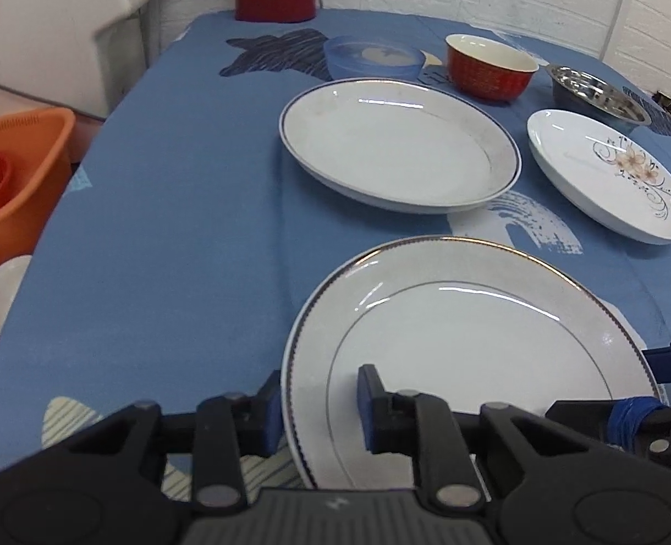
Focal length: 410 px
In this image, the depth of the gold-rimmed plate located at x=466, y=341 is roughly 7 inches.
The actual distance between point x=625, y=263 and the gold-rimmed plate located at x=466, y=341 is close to 7 inches.
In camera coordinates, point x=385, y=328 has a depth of 7 inches.
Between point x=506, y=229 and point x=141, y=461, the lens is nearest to point x=141, y=461.
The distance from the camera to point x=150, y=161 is 11 inches.
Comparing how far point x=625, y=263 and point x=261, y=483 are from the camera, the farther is point x=625, y=263.
